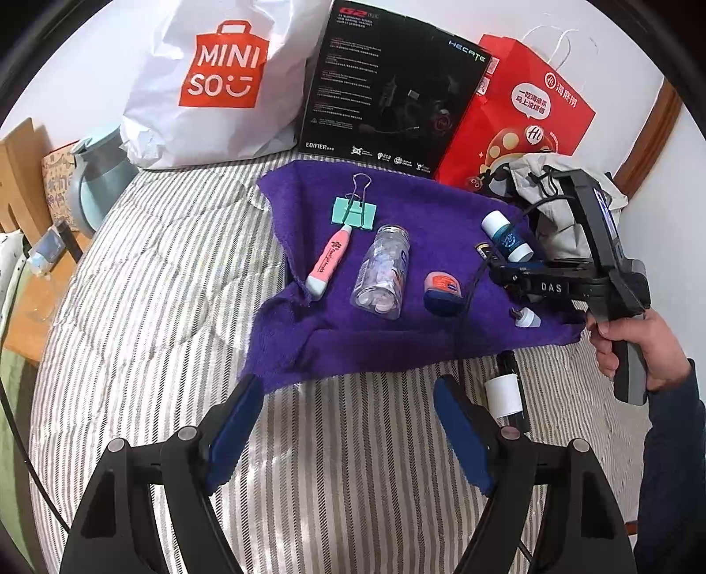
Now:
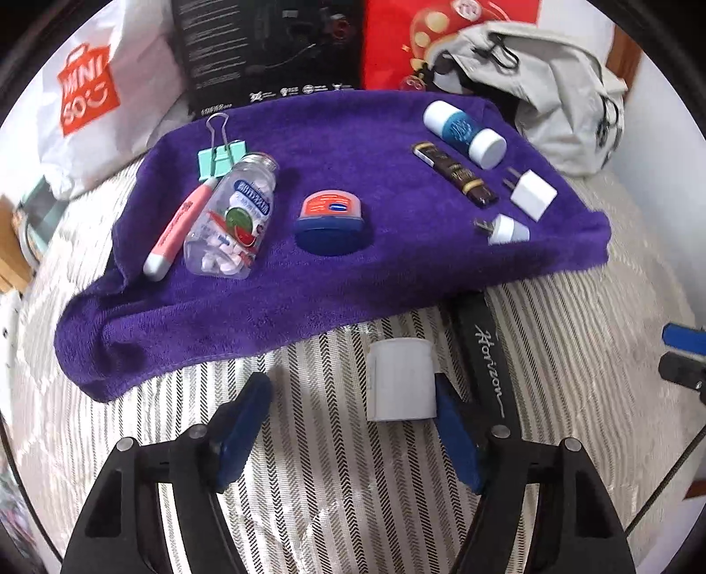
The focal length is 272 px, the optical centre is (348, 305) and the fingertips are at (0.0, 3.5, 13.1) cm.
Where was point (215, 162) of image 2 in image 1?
[348, 212]
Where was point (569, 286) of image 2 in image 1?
[555, 354]
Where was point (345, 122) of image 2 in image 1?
[434, 210]
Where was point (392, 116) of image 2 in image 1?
[462, 212]
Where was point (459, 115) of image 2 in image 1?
[509, 227]
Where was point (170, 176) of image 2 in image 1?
[305, 208]
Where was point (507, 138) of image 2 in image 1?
[533, 248]
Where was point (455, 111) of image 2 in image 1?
[506, 222]
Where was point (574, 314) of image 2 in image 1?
[555, 372]
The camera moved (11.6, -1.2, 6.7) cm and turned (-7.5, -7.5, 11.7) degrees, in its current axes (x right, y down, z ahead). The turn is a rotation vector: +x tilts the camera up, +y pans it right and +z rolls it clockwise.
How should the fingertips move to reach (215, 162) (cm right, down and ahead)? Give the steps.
In image 1: (348, 212)
Lens distortion: too large to triangulate
Depth by eye ≈ 17.3 cm
Right of the camera ≈ -10.5 cm
Down from the camera ≈ -11.2 cm
From the fingertips = (right, down, depth) − fingertips = (-10.5, -11.2, 17.3) − (0.0, 3.5, 13.1) = (-10.5, -14.7, 4.2) cm
Would the fingertips close on that exact spot? no
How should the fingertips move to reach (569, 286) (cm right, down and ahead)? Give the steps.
In image 1: (555, 354)
Lens distortion: too large to triangulate
Depth by eye ≈ 14.7 cm
Right of the camera ≈ 15.9 cm
Down from the camera ≈ -1.4 cm
From the fingertips = (right, down, depth) − fingertips = (15.9, -1.4, 14.7) − (0.0, 3.5, 13.1) = (15.9, -4.9, 1.6) cm
Would the fingertips close on that exact spot? no
